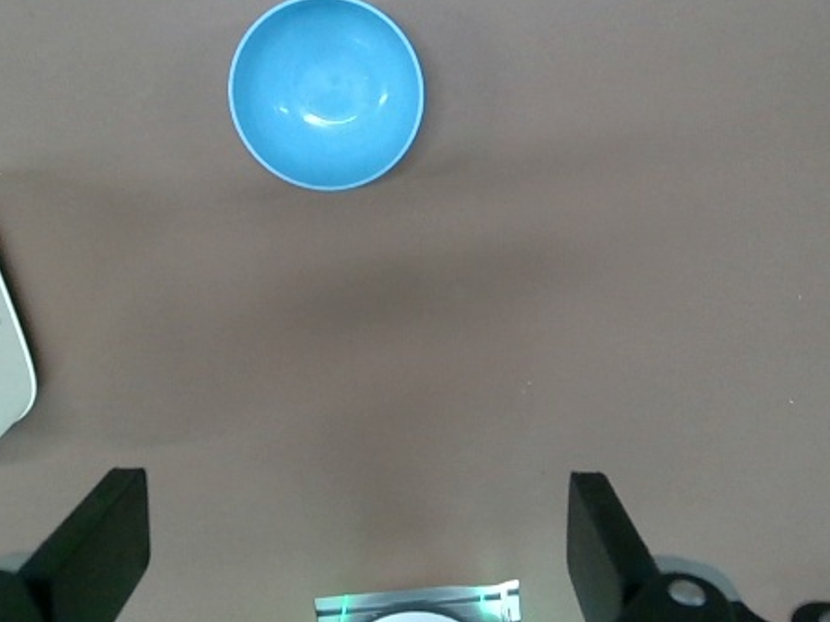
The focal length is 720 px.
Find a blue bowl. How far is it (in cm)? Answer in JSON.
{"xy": [324, 72], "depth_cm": 52.1}
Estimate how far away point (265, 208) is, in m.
0.566
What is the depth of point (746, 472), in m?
0.638
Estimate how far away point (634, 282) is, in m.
0.585
